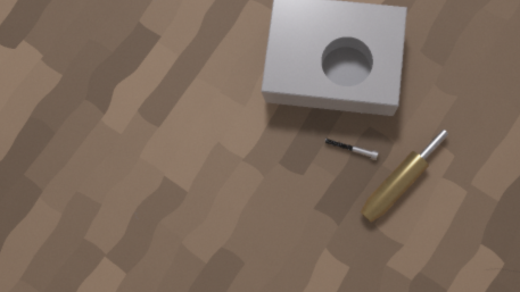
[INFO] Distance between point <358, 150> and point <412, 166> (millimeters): 26mm
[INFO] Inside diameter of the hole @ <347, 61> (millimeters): 24mm
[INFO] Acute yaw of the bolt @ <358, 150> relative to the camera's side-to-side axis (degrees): 18 deg
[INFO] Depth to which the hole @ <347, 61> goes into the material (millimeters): 15mm
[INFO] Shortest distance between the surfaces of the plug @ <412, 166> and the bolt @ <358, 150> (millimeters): 9mm
